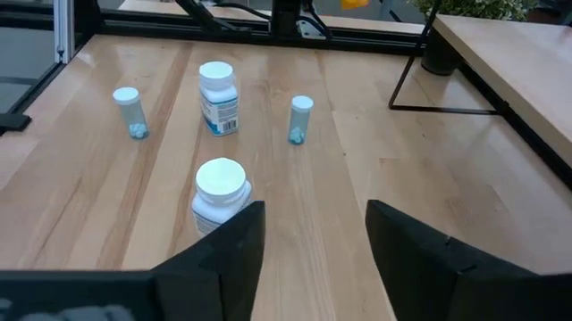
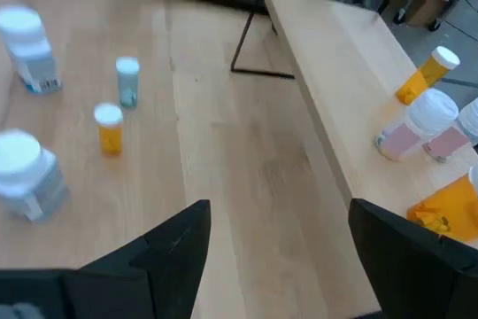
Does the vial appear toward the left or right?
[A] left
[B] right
B
